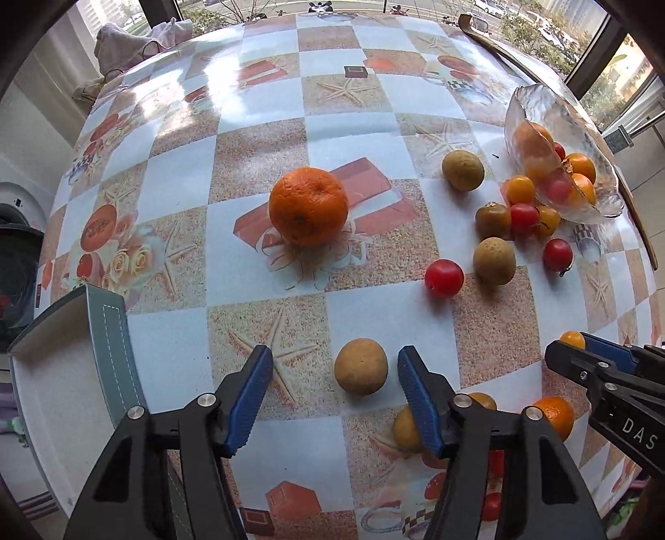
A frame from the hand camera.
With image rows numbered from the top starting at zero, is the row number of the large orange at (308, 206) larger than that of the tan longan?
Answer: no
Printing this photo line by line beginning at the top, would the large orange at (308, 206) start printing later than the tan longan?
Answer: no
